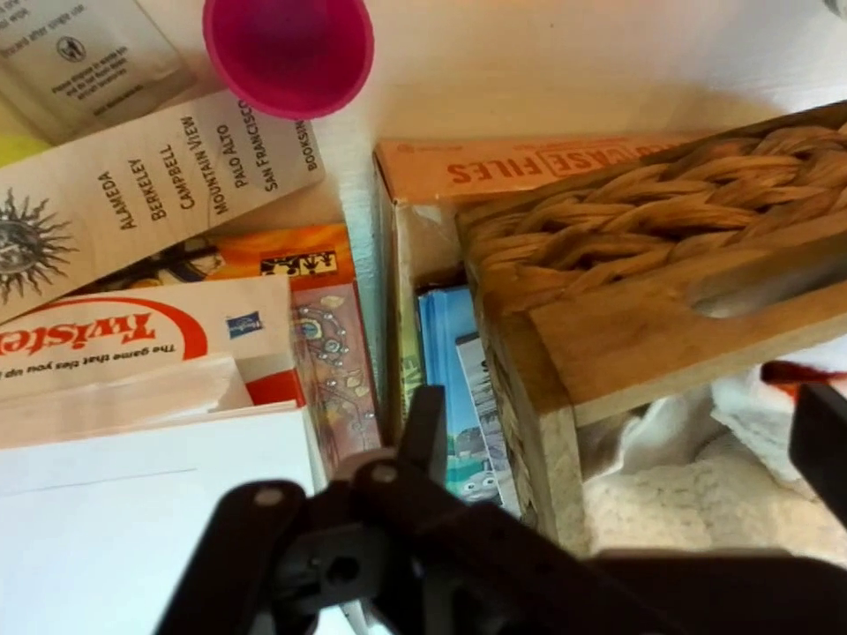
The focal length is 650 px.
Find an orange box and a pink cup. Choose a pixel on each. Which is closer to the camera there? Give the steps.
Orange box: at (532, 164), depth: about 29.0 cm
Pink cup: at (287, 54), depth: about 26.2 cm
Depths: 26.2 < 29.0
Answer: pink cup
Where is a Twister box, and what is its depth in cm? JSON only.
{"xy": [110, 332], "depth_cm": 23.4}
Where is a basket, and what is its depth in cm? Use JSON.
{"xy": [639, 345], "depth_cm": 18.7}
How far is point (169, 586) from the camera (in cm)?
25.8
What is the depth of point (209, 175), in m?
0.263
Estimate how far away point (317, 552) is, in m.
0.111
